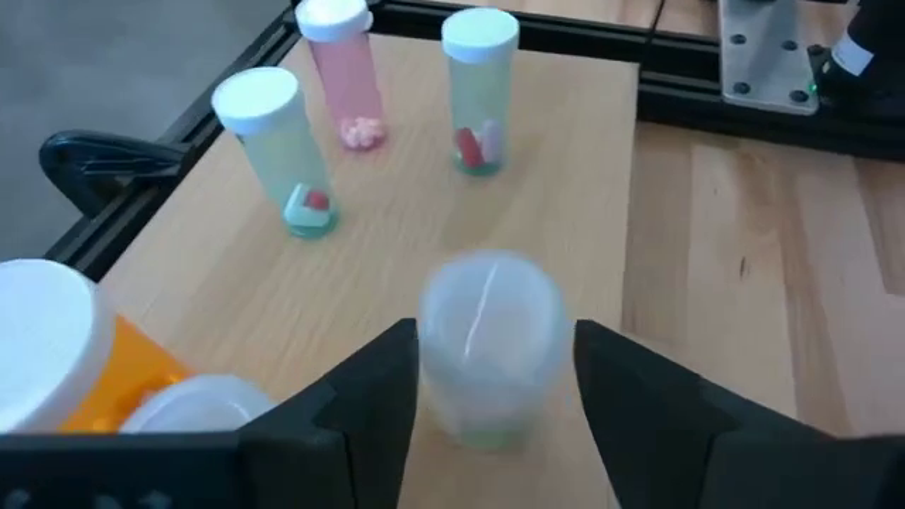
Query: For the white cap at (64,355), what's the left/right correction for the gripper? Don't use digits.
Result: left nine centimetres
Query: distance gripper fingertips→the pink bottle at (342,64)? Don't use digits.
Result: thirteen centimetres
